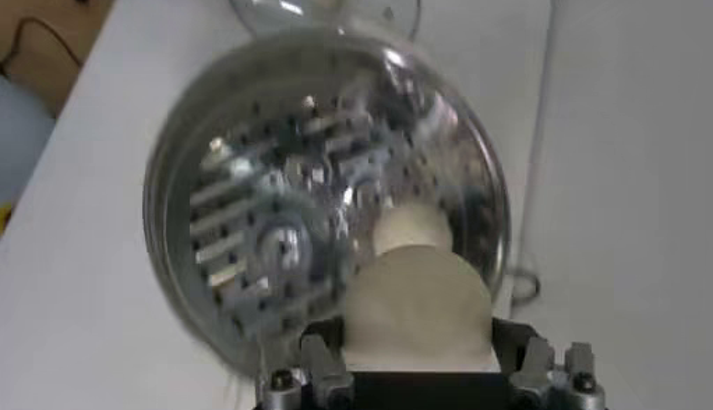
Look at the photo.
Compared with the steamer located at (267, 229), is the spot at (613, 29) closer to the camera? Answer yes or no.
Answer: No.
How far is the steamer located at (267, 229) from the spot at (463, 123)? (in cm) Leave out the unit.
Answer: 20.6
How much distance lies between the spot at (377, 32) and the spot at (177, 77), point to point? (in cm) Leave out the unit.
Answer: 27.9
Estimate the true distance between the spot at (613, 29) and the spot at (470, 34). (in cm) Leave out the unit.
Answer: 20.7
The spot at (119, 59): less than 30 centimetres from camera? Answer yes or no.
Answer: No.
